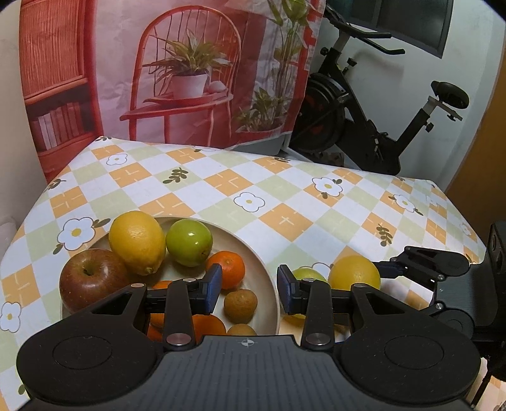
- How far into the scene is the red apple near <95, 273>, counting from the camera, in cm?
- about 15.0 centimeters
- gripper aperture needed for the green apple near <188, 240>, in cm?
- about 4.5 centimeters
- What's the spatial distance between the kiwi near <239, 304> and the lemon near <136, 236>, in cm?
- about 10.7 centimeters
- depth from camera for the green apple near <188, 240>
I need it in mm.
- about 212 millimeters
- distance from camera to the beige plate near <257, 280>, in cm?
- about 22.2 centimeters
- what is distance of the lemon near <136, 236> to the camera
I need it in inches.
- about 7.5 inches
